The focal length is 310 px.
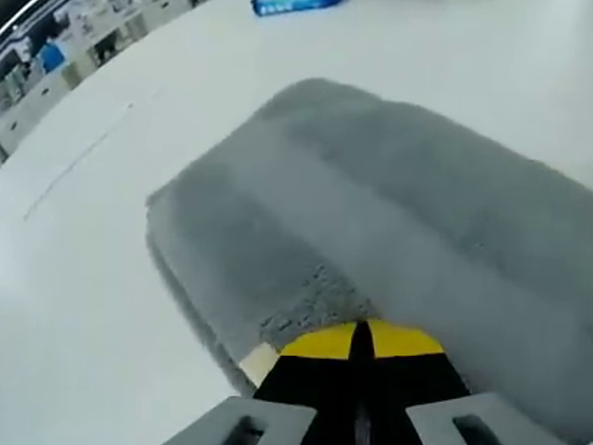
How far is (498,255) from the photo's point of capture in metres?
0.114

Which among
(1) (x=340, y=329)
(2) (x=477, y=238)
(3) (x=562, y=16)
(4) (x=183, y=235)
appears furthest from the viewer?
(3) (x=562, y=16)

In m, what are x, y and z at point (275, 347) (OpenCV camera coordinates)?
(-0.011, 0.054, 0.124)

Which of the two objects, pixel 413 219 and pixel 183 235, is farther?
pixel 183 235

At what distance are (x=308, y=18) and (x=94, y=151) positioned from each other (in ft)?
1.197

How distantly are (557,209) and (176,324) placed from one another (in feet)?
0.713

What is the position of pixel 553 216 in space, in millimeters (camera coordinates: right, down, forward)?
(127, 0, 114)

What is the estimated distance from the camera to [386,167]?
0.159m

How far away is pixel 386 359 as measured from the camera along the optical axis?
0.080 m

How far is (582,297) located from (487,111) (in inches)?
6.08

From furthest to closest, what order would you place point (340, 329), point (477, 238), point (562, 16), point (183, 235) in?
point (562, 16), point (183, 235), point (477, 238), point (340, 329)

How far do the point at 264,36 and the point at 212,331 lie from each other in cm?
40.1

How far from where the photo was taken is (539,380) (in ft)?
0.264

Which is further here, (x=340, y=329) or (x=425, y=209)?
(x=425, y=209)

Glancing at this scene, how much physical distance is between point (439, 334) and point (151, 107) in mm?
394

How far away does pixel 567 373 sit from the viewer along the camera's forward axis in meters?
0.075

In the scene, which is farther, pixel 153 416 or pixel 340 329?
pixel 153 416

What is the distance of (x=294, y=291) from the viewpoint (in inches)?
5.37

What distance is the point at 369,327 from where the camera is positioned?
10.2 cm

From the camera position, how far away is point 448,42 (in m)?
0.257

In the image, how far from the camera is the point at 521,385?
0.273 feet

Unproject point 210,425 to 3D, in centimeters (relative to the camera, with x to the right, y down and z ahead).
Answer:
(-2.2, 4.7, 5.8)

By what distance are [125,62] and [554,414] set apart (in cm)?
89.1
